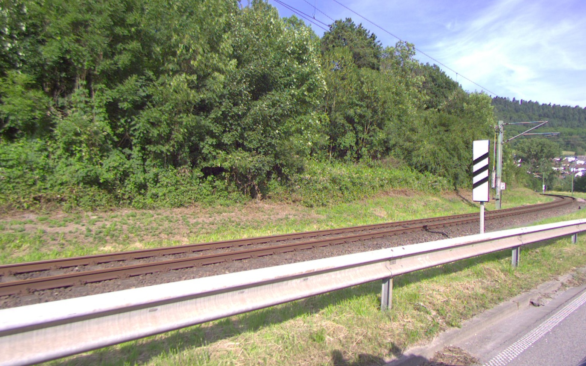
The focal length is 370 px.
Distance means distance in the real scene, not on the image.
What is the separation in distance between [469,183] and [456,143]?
5.90m

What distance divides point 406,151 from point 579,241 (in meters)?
37.4

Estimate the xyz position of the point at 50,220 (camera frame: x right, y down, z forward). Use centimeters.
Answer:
(-792, 119, 1205)

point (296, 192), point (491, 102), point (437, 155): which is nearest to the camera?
point (296, 192)

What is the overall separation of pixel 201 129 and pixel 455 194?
31.8m

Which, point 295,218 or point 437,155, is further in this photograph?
point 437,155

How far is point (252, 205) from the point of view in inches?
744

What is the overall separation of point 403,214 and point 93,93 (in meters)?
18.7

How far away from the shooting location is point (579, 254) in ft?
25.8

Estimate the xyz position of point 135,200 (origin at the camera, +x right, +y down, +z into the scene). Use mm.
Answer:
(-6331, 700, 14965)

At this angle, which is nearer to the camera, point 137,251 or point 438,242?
point 438,242

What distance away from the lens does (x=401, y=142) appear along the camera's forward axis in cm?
4641

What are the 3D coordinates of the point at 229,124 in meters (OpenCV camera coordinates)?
(-3.04, -2.66, 17.74)

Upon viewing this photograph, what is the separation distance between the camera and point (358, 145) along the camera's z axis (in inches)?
1867

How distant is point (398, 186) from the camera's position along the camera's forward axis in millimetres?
31386

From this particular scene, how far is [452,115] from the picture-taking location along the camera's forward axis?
4812 centimetres

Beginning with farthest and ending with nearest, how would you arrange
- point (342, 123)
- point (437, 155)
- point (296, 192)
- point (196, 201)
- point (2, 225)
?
point (342, 123) > point (437, 155) > point (296, 192) > point (196, 201) > point (2, 225)

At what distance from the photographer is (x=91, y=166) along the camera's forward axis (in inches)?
527

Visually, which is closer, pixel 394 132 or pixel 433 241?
pixel 433 241

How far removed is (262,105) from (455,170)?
1221 inches

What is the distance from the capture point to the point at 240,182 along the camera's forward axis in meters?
20.0

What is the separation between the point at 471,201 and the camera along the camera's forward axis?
129 ft

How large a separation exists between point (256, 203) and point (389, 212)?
31.4 ft
